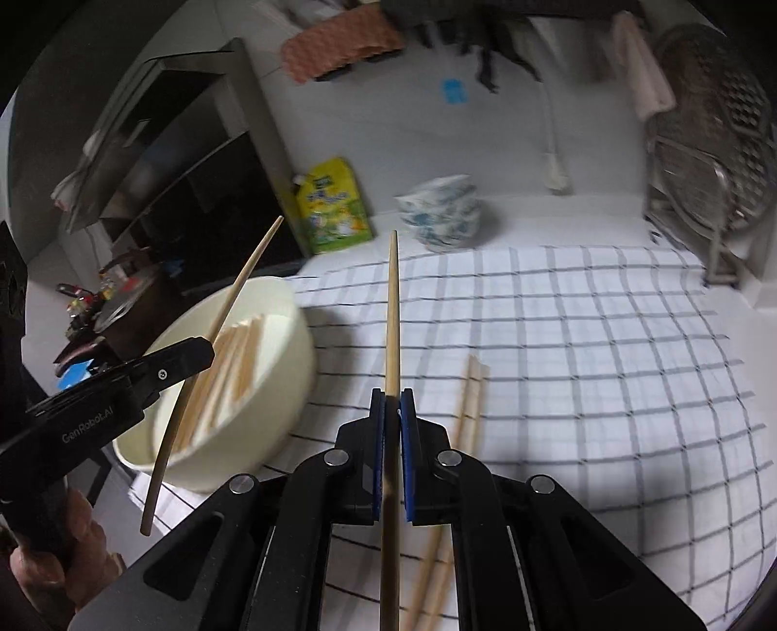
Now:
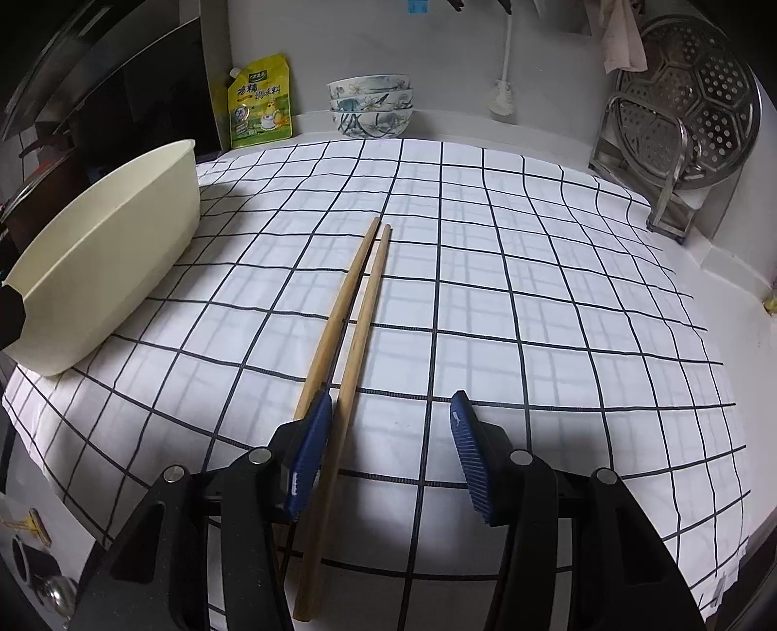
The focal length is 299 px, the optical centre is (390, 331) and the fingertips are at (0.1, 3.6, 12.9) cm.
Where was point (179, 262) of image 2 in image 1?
[311, 401]
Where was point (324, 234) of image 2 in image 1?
[427, 377]
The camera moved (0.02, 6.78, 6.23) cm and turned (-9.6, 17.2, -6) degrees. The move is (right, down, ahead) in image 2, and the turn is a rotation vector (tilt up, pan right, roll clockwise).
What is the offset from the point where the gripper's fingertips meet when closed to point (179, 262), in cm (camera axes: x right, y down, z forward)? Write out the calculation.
Match in image 1: (311, 401)
Lens distortion: too large to triangulate
Depth by eye ≈ 20.0 cm
Right of the camera ≈ -17.6 cm
Down from the camera ≈ -5.7 cm
Offset = (right, down, depth) - fingertips = (-17.6, -5.7, 20.0) - (0.1, 3.6, 12.9) = (-17.7, -9.3, 7.1) cm
If I closed now, would that point be between the fingertips? no
